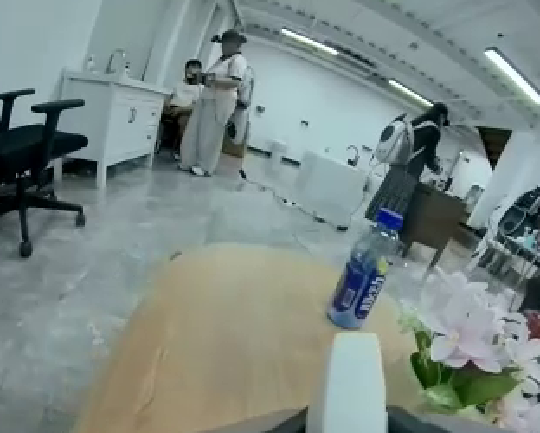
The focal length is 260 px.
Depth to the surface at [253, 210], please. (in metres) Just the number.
2.427
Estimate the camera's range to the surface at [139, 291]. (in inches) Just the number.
41.9
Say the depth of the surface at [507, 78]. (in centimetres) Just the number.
280.6
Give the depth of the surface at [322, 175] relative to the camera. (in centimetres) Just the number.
354.7
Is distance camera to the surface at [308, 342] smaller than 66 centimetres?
yes
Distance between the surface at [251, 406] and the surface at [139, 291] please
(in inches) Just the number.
38.4
